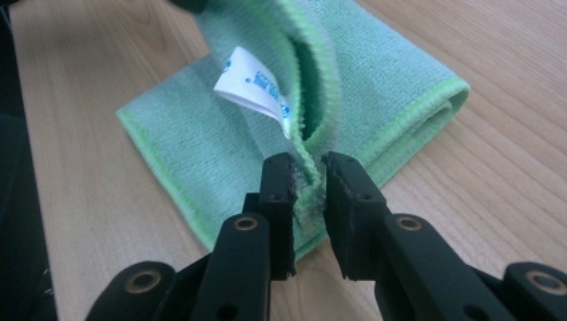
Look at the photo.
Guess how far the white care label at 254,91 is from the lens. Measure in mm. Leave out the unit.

84

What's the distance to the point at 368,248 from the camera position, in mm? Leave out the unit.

73

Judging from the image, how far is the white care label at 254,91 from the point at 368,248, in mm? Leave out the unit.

52

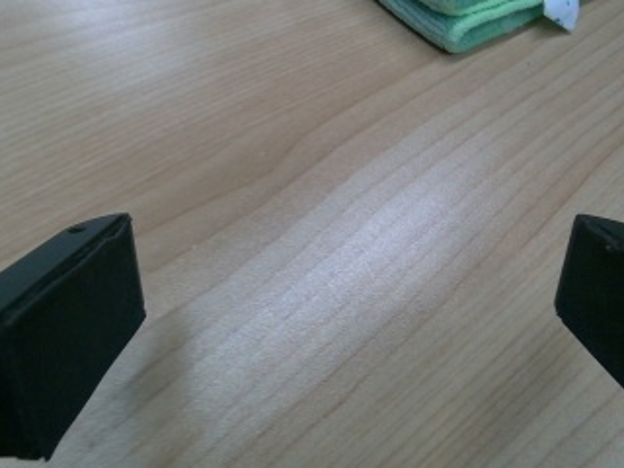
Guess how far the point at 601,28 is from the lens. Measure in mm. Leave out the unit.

191

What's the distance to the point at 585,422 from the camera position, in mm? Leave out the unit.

106

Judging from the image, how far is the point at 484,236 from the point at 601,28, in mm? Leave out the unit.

139

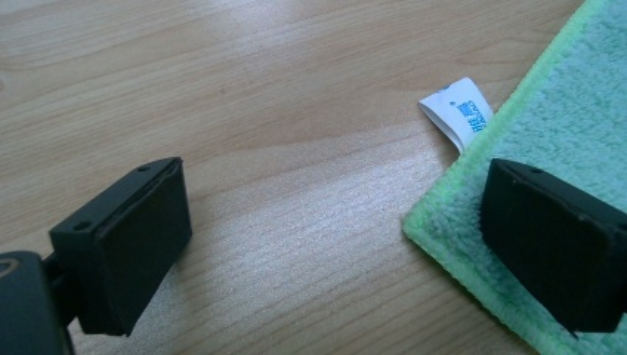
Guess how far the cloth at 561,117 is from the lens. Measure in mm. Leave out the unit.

102

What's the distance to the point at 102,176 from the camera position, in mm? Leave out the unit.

106

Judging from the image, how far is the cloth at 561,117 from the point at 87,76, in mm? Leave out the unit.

169

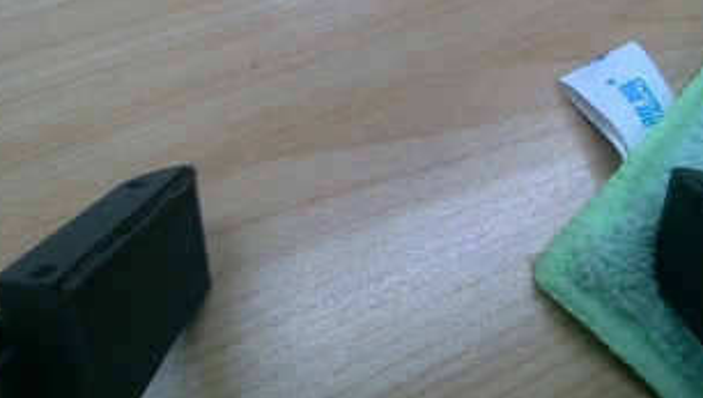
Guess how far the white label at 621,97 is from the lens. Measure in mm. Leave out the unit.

107

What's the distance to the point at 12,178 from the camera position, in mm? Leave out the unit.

115

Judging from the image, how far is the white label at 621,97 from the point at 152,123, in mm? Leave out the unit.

107

